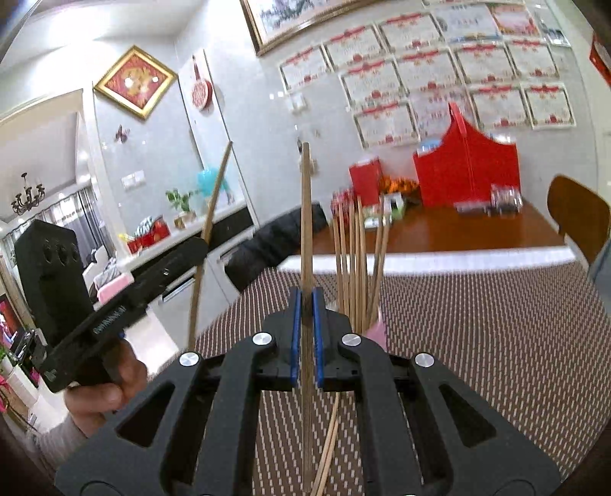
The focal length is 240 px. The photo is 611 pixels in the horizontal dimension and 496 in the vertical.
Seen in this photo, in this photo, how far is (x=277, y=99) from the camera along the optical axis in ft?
3.618

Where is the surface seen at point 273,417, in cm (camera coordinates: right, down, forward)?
(-4.6, 25.2, 25.0)

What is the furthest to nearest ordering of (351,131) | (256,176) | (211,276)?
(256,176)
(211,276)
(351,131)

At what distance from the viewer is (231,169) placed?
4.813 feet

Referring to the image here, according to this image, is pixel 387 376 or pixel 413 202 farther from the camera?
pixel 413 202

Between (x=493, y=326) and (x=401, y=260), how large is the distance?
11.40 inches

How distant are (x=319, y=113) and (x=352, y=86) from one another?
21.8cm

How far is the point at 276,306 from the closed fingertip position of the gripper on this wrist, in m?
0.416

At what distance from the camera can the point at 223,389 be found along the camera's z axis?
51 millimetres

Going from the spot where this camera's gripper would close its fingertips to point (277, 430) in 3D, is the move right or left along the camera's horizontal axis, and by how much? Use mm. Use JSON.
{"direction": "left", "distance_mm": 40}

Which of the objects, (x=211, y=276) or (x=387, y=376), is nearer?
(x=387, y=376)

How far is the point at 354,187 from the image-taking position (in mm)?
956

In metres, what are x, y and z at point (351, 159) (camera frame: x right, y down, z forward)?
(0.212, -0.358, 1.061)

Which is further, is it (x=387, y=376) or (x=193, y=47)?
(x=193, y=47)

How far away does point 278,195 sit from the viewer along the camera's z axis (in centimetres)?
138.4

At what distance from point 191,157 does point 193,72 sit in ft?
2.121

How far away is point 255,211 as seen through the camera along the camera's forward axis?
1.541 metres

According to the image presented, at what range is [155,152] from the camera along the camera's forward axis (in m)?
1.258

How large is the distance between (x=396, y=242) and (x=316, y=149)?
0.704 m

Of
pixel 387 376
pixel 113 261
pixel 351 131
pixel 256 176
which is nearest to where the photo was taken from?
pixel 387 376

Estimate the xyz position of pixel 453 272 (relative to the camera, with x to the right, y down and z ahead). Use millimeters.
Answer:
(300, 77, 410)

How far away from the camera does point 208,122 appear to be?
54.30 inches

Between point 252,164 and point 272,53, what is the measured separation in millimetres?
688

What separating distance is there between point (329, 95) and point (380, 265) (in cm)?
98.4

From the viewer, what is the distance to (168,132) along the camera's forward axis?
1.334 meters

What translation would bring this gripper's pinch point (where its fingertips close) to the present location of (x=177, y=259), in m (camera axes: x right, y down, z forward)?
(-0.088, -0.020, 0.013)

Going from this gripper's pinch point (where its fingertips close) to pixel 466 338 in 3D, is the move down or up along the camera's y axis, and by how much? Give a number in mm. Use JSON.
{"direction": "down", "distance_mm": 115}
